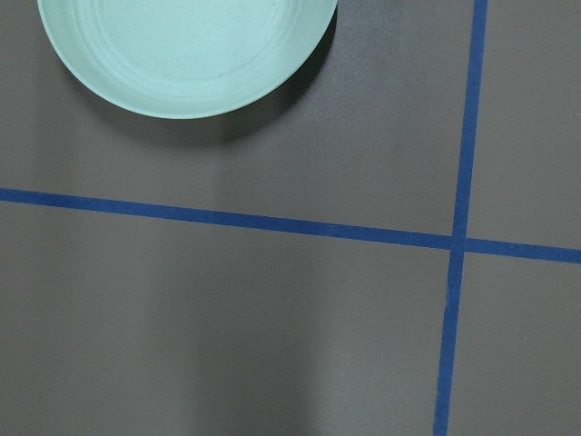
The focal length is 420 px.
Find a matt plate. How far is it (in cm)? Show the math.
Position in the image: (160, 58)
Edges: (61, 59), (306, 59)
Size in pixels = 306 - 61 = 245 px
Real size ~ 17.6 cm
Distance = focal length * real size / size in pixels = 420 * 17.6 / 245 = 30.2 cm
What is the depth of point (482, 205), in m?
0.311
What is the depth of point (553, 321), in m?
0.305
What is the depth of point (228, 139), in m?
0.325
